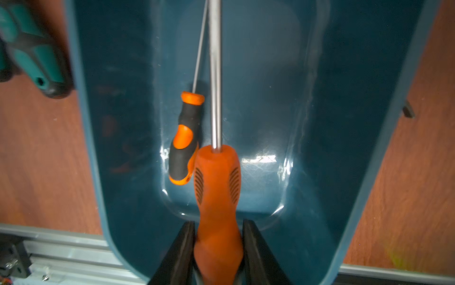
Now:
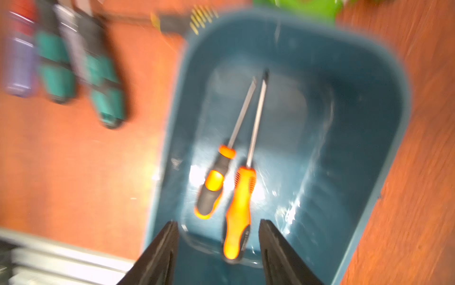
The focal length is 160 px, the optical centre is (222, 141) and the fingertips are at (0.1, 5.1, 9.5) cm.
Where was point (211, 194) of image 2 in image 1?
[181, 154]
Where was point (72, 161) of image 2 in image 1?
[40, 146]
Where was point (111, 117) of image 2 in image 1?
[47, 81]
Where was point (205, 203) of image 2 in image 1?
[176, 166]
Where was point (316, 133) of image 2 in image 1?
[309, 46]
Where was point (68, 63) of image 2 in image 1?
out of view
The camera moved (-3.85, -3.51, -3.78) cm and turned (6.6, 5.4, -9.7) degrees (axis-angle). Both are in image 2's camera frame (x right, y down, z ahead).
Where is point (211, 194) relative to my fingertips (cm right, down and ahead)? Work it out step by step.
Same point in image 1: (181, 154)
Lens distortion: small
With the camera's turn undone = (181, 154) rotated by (-6.6, -5.4, 9.7) degrees = (161, 165)
Disparity in x = 161 - 211 = -50 px
Pixels from centre = 161 - 222 = -61 px
Depth = (focal length × move right - pixels from centre × move ahead) / disparity = (160 × (-3.85) - (-61) × (-3.78)) / (-50) = (-616 - 230.58) / (-50) = -846.58 / (-50) = 16.9 cm
Right of the camera ≈ -1.1 cm
Down from the camera ≈ 5.3 cm
From the fingertips = (right, down, depth) - fingertips = (-1.1, 5.3, 16.9) - (0.1, 5.1, 9.5) = (-1.2, 0.2, 7.4) cm
Would the fingertips close on that exact spot? no
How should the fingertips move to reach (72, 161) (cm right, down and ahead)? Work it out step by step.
Same point in image 1: (40, 146)
Lens distortion: small
With the camera's turn undone = (40, 146) rotated by (-6.6, -5.4, 9.7) degrees = (2, 130)
Disparity in x = 2 - 72 = -70 px
Pixels from centre = 2 - 222 = -220 px
Depth = (focal length × move right - pixels from centre × move ahead) / disparity = (160 × (-3.85) - (-220) × (-3.78)) / (-70) = (-616 - 831.6) / (-70) = -1447.6 / (-70) = 20.7 cm
Right of the camera ≈ -19.5 cm
Down from the camera ≈ 2.4 cm
From the fingertips = (right, down, depth) - fingertips = (-19.5, 2.4, 20.7) - (0.1, 5.1, 9.5) = (-19.6, -2.7, 11.2) cm
Would the fingertips close on that exact spot? no
